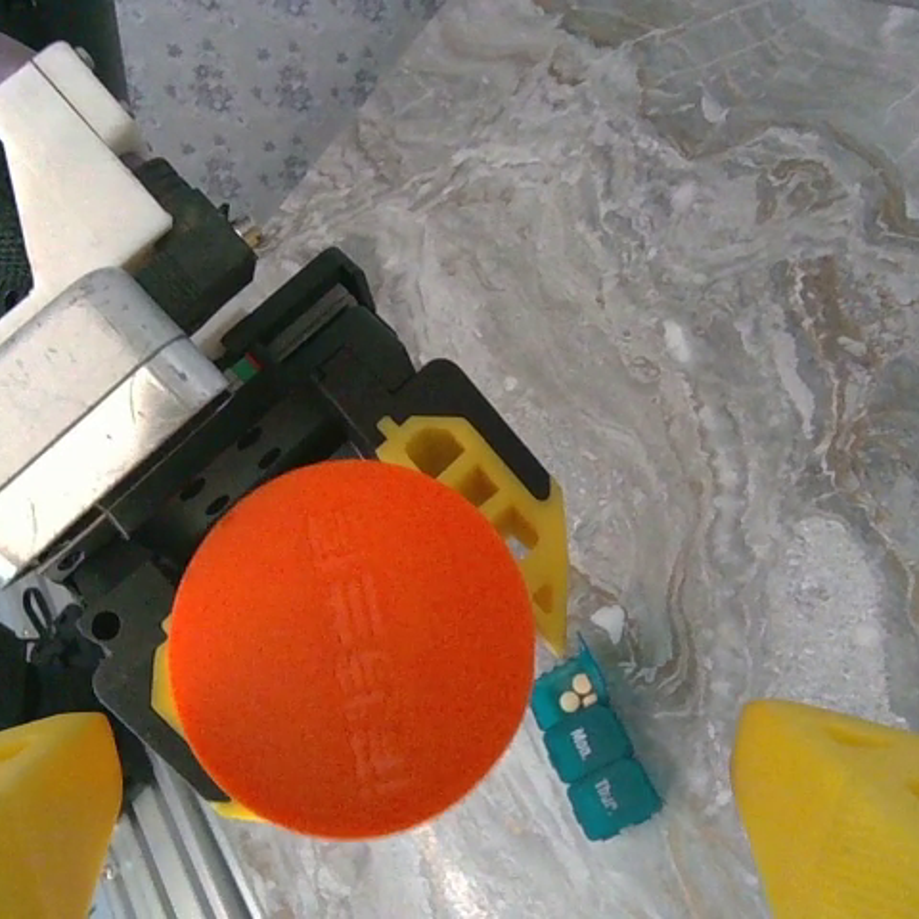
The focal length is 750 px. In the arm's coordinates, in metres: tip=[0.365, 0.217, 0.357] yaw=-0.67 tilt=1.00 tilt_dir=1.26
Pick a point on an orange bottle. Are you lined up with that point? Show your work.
Orange bottle: pixel (353, 650)
Where the gripper would land if it went straight down: (428, 744)
Offset right in the image ≈ -0.007 m
Offset up in the image ≈ 0.012 m
Image right, in the arm's axes = (cos(yaw), sin(yaw)) = (cos(-0.67), sin(-0.67)) = (0.784, -0.621)
Image up, in the arm's axes = (-sin(yaw), cos(yaw)) = (0.621, 0.784)
Move = offset right × image right + offset up × image up = -0.007 × (0.784, -0.621) + 0.012 × (0.621, 0.784) = (0.002, 0.014) m
Goal = tip + move = (0.365, 0.217) + (0.002, 0.014) = (0.367, 0.231) m
Distance to move = √(0.002² + 0.014²) = 0.014 m
Lined up (within 0.02 m)? 0.014 < 0.02, so yes
